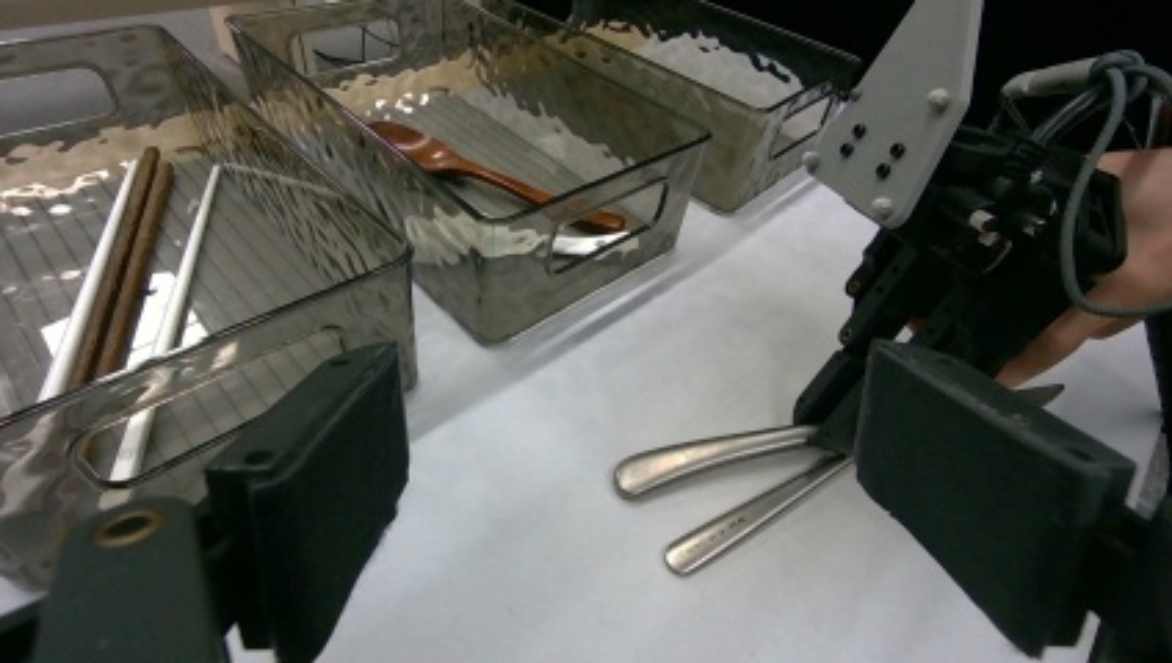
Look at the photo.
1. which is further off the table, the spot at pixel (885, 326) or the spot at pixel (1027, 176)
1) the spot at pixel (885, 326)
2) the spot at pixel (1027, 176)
2) the spot at pixel (1027, 176)
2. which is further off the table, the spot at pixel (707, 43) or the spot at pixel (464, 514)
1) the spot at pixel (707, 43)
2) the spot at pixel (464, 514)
1) the spot at pixel (707, 43)
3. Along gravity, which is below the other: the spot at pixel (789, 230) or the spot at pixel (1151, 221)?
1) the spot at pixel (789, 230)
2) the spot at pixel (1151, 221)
1) the spot at pixel (789, 230)
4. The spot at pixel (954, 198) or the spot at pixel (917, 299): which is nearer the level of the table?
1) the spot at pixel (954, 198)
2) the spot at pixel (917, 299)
2) the spot at pixel (917, 299)
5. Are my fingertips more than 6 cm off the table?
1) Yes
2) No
1) Yes
